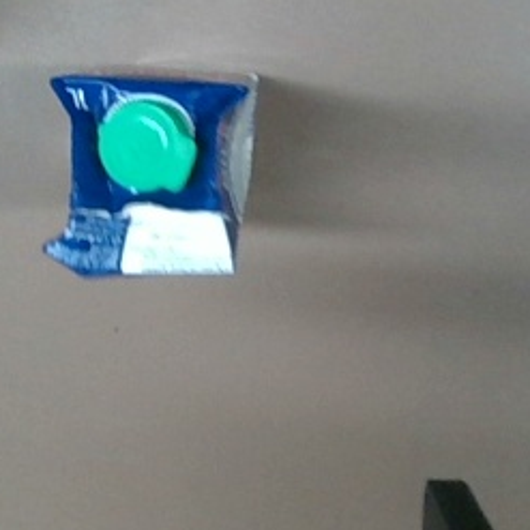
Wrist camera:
Does the width of the green cap exceed 2.4 cm? Yes
Checking: how far is the green cap from my camera right now? Reply in plain English. The green cap appears at a camera distance of 28.5 cm.
